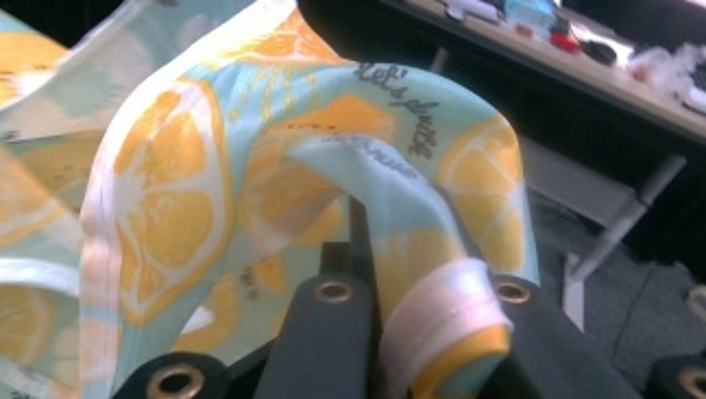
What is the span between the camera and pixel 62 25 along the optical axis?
4.277 ft

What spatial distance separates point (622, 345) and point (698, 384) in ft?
5.418

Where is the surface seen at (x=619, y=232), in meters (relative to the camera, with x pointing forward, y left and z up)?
(1.451, -0.825, -0.101)

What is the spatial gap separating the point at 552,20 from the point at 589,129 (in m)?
0.528

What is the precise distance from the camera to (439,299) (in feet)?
0.227

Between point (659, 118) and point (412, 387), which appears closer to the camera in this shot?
point (412, 387)

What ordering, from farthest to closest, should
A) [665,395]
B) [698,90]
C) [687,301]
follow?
1. [687,301]
2. [698,90]
3. [665,395]

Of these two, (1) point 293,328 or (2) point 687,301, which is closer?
(1) point 293,328

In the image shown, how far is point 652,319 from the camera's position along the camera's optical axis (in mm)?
1587

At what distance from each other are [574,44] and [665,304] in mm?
1145

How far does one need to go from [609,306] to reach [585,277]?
0.413 ft

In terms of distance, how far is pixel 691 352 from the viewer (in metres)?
1.519

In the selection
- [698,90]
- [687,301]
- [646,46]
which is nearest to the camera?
[698,90]

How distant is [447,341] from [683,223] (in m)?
2.033

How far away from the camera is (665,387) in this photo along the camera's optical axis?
5.7 centimetres

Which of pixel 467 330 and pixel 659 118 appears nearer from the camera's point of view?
pixel 467 330

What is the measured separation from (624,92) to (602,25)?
1.616ft

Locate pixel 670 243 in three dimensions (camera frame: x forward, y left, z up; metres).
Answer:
(1.762, -1.194, -0.164)

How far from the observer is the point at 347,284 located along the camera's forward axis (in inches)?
2.97

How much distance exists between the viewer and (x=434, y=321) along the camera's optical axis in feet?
0.221

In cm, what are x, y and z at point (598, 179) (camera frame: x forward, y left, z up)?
(147.4, -76.8, 6.1)

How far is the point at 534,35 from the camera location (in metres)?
1.046

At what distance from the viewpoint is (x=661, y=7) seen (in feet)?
3.968
